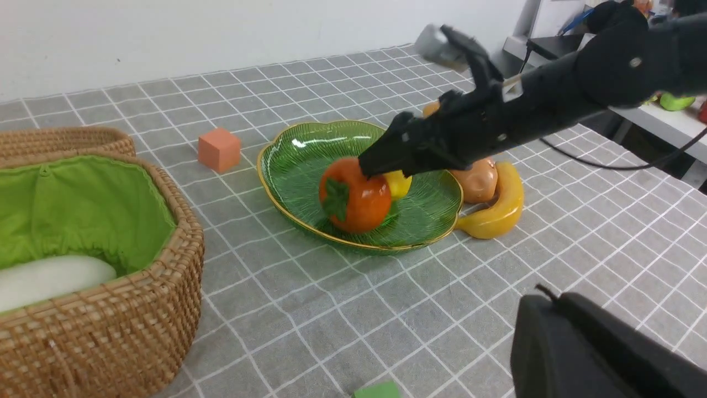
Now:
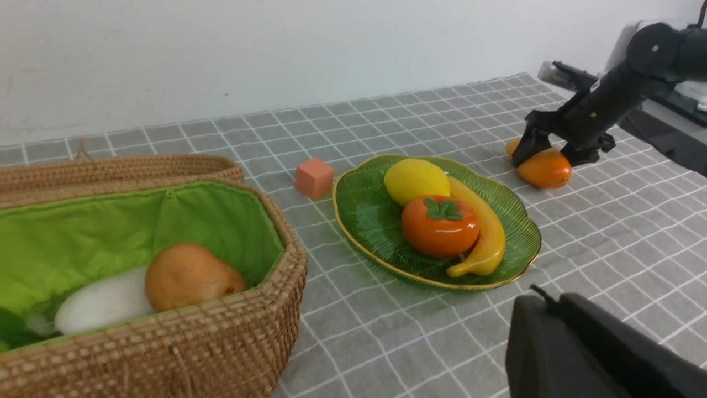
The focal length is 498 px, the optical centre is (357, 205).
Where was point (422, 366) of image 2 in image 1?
[335, 336]
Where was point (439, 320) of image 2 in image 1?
[352, 289]
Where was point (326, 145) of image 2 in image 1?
[232, 114]
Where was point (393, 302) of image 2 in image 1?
[305, 276]
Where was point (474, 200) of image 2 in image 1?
hidden
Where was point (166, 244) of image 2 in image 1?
[46, 228]
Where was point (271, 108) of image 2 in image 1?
[171, 75]
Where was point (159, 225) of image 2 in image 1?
[35, 207]
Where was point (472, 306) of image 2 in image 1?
[384, 272]
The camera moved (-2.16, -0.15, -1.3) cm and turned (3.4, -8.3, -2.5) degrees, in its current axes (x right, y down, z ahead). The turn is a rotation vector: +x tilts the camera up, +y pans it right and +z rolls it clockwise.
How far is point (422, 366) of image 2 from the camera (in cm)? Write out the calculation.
In image 1: (335, 336)
Lens distortion: small
With the camera's turn undone = (335, 336) rotated by (-3.4, 8.3, 2.5) degrees = (401, 369)
Shift in x = 401 - 422 = -21 px
Pixels from centre = 401 - 357 = 44 px
Depth = (focal length * move right - pixels from centre * move ahead) / shift = (498 * (-2.16) - 44 * (-1.3)) / (-21) = (-1075.68 - (-57.2)) / (-21) = -1018.48 / (-21) = 48.5 cm
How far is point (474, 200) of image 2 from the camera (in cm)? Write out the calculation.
In image 1: hidden, so can't triangulate
Estimated depth ≈ 63.2 cm
